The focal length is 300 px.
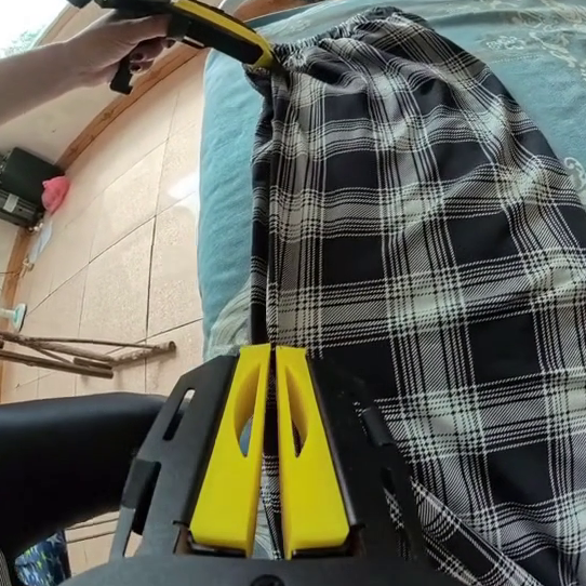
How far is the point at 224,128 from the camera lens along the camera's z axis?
297 millimetres

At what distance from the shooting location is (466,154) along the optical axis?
0.625 ft

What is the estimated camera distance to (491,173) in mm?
178

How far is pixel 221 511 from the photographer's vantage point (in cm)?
5.4

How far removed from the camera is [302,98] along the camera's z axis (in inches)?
10.53

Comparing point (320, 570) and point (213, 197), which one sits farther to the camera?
point (213, 197)

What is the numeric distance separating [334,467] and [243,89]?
14.77 inches

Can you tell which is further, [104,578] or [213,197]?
[213,197]

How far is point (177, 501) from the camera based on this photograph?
2.12 inches

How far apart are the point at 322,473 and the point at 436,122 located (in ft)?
0.83

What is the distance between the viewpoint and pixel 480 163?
0.18m

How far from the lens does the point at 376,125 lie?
0.23 metres

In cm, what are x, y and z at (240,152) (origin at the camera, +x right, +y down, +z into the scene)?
(-4.7, -13.3, 27.5)

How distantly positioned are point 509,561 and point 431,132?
285 millimetres

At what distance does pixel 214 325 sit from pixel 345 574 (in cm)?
19.7

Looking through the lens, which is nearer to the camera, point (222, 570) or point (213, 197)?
point (222, 570)

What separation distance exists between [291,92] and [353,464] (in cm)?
32.1

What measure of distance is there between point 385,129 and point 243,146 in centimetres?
12.8

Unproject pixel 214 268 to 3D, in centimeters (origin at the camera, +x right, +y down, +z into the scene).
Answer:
(-6.2, -2.0, 23.8)

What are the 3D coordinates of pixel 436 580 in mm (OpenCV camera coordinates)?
(29, 52, 37)

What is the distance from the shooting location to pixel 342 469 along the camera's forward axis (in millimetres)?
66
